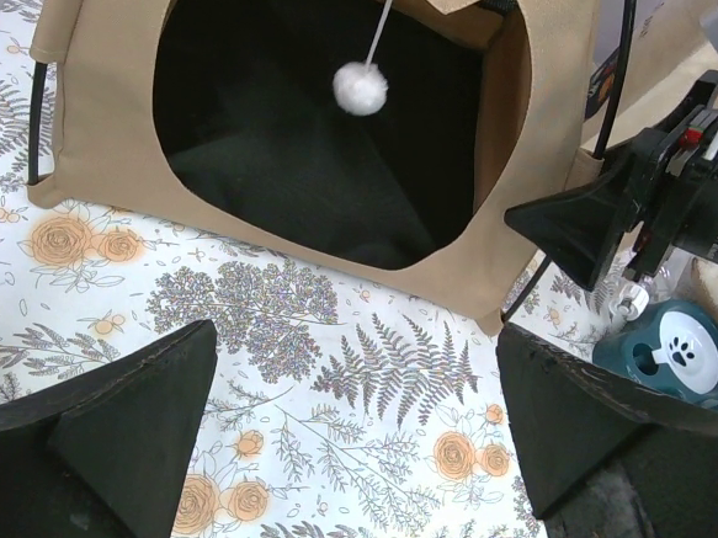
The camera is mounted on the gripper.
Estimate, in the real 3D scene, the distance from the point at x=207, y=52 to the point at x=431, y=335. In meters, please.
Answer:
Around 0.350 m.
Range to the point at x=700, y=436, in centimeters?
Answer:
Roughly 6.2 cm from the viewpoint.
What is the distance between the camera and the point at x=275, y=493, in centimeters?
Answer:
35.3 cm or so.
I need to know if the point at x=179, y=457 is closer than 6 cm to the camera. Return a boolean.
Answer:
false
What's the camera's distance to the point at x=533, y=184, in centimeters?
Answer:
Its depth is about 33.0 cm.
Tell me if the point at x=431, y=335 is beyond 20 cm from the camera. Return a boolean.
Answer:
true
